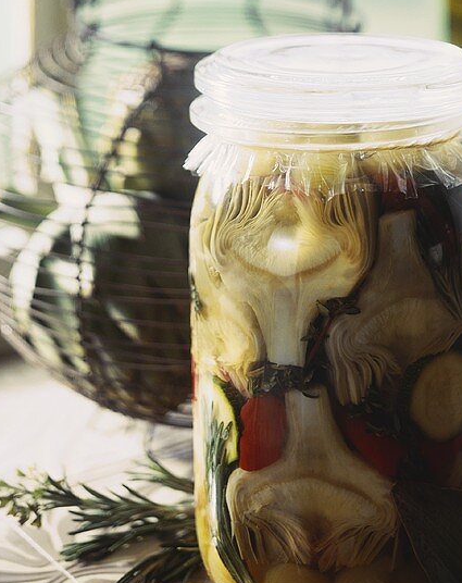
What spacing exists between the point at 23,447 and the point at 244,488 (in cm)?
29

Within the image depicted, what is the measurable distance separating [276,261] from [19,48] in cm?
51

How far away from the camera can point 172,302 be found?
0.74 metres

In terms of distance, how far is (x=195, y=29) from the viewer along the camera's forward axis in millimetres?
1034

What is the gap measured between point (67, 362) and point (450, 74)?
30cm

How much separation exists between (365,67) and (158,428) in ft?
1.15

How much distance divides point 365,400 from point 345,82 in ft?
0.45

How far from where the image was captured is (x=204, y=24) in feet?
3.44

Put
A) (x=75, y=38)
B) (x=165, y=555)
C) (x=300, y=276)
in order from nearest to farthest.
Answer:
1. (x=300, y=276)
2. (x=165, y=555)
3. (x=75, y=38)

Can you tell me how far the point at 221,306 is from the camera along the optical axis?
599 millimetres

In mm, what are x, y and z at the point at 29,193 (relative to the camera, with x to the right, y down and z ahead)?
(-146, -72, 989)

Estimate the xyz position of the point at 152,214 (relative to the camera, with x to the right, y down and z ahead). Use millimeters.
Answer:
(-43, -43, 752)

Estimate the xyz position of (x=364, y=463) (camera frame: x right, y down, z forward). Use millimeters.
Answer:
(58, 75, 583)

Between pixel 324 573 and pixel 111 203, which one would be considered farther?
pixel 111 203

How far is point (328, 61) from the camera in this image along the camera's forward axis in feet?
2.02

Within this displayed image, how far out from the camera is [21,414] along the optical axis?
2.99 ft

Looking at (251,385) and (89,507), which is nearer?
(251,385)

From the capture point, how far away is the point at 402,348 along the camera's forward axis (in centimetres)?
58

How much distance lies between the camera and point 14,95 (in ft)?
2.82

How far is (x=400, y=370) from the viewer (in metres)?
0.58

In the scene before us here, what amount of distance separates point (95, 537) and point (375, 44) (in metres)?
0.30

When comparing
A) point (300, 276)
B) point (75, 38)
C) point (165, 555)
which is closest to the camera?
point (300, 276)

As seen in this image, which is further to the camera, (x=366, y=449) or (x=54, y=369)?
(x=54, y=369)
